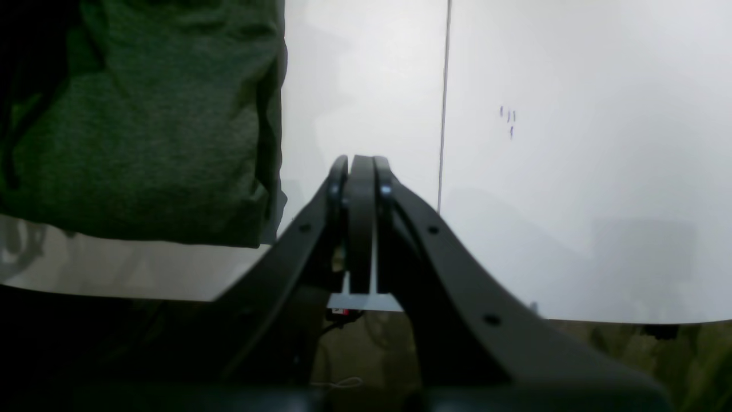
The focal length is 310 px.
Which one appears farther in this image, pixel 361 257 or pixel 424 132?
pixel 424 132

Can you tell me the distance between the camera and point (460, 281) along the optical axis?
0.065 metres

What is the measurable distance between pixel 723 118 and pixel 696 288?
9.8cm

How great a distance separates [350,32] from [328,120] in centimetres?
4.6

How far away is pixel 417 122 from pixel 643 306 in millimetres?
178

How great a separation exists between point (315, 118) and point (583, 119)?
14.2cm

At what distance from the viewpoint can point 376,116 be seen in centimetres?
17.2

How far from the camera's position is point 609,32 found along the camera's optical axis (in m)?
0.153

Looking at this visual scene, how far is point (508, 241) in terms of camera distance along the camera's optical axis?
18.4 centimetres

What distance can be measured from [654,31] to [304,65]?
17.6 centimetres

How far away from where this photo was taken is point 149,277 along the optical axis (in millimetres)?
213

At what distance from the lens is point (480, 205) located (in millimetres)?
179

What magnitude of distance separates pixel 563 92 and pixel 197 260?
238 mm

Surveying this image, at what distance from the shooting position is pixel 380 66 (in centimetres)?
16.5

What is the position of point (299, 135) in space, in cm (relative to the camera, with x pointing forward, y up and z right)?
(17.8, 4.0, -3.8)

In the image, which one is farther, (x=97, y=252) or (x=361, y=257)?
(x=97, y=252)

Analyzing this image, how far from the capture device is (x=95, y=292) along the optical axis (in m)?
0.221

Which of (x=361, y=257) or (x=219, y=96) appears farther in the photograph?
(x=219, y=96)

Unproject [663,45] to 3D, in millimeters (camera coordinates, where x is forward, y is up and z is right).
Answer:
(153, 80, 147)

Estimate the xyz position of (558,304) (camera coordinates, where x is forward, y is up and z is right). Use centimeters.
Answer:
(19.2, -6.0, 11.8)

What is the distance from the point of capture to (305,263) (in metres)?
0.071
